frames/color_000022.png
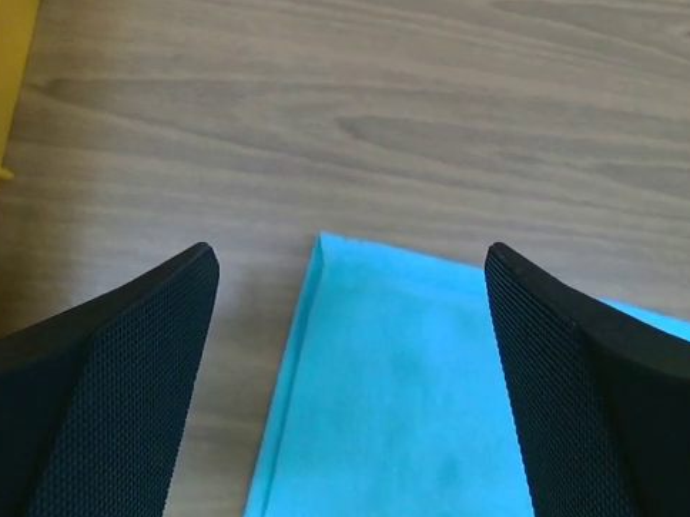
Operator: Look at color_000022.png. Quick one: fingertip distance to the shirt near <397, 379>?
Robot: 0.088 m
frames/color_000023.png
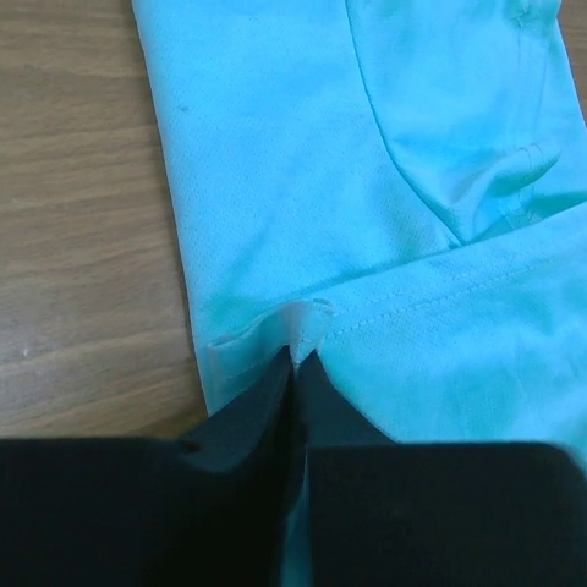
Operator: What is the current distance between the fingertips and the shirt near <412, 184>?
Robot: 0.094 m
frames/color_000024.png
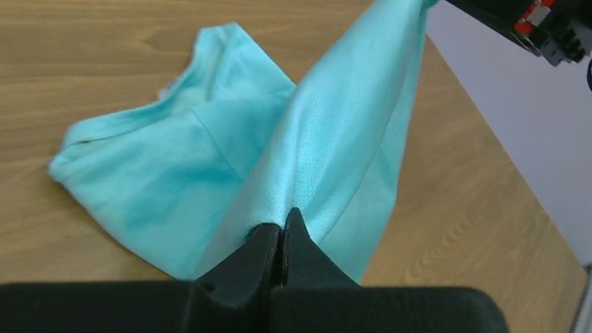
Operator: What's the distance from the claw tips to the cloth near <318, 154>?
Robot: 0.031 m
